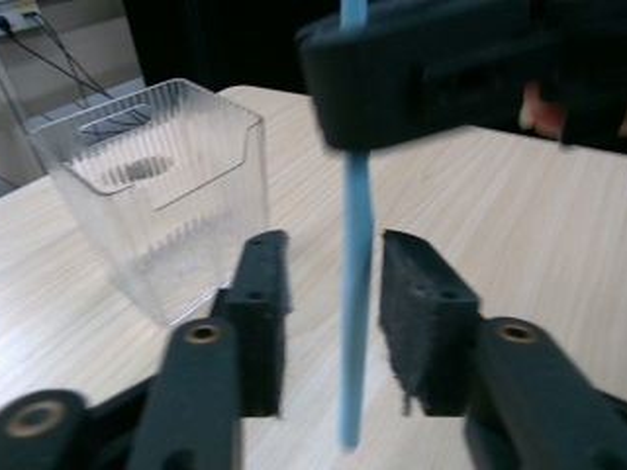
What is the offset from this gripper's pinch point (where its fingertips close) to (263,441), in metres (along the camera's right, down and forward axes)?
(-0.031, 0.096, 0.097)

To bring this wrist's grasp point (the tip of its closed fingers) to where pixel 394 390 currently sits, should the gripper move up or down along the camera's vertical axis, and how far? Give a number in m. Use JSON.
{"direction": "down", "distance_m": 0.077}

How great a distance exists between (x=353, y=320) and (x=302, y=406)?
0.13 metres

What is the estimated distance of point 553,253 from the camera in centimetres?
31.3

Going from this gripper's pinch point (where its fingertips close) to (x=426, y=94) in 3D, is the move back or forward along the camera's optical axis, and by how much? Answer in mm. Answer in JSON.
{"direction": "back", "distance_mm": 33}

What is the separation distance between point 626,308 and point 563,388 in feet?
0.89

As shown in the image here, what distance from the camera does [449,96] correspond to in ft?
0.27

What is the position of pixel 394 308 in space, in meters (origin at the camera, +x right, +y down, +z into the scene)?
(0.017, 0.016, 0.091)

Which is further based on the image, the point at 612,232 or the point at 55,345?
the point at 612,232

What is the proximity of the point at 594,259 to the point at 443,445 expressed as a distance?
0.619 ft

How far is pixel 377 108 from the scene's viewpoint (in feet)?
0.27

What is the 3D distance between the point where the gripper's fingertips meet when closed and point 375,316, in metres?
0.17

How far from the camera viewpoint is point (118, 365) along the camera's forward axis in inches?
9.80

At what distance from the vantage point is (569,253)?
0.31 meters

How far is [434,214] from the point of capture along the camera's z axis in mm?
355

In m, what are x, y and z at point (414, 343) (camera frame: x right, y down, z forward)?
(0.019, 0.020, 0.080)

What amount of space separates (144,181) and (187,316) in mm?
105

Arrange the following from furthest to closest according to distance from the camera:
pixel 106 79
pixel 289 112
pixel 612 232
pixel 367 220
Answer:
pixel 106 79
pixel 289 112
pixel 612 232
pixel 367 220

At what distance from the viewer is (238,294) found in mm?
77

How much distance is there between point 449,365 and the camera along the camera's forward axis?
0.249ft

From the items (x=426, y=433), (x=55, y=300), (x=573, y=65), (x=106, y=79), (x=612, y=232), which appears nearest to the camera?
(x=573, y=65)

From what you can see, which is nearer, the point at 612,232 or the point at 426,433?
the point at 426,433

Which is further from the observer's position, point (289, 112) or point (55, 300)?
point (289, 112)

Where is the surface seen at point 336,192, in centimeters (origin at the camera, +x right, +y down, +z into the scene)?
(2.0, -3.8, 38.8)

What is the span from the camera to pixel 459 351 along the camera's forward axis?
0.07m

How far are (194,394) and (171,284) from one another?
0.21 metres

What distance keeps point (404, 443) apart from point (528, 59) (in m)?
0.19
